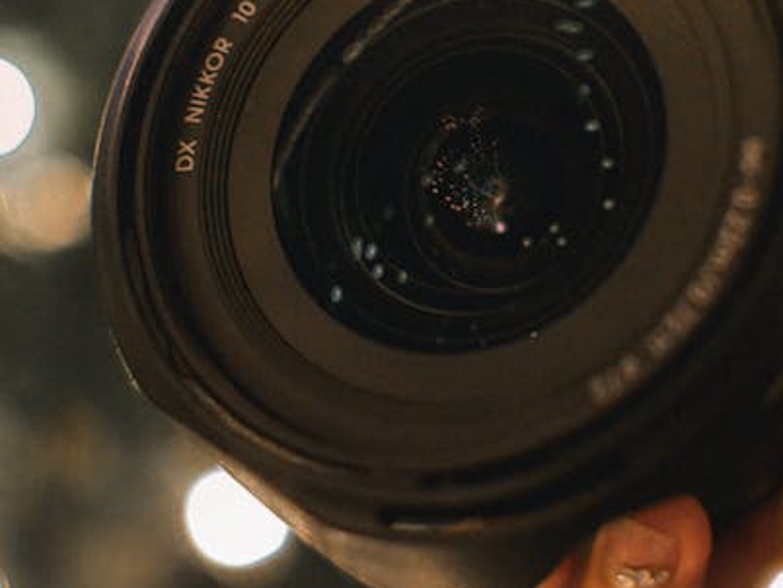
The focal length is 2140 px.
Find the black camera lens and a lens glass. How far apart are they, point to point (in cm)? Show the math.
Black camera lens: at (487, 183), depth ~ 23.6 cm
Lens glass: at (468, 158), depth ~ 23.8 cm
Difference in the image plane ~ 0.4 cm
Depth difference = 23.8 - 23.6 = 0.2 cm
Distance = sqrt(difference in the image plane**2 + depth difference**2) = sqrt(0.4**2 + 0.2**2) = 0.4 cm
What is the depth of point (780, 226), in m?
0.208
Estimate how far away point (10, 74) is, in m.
0.341
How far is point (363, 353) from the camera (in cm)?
22.2
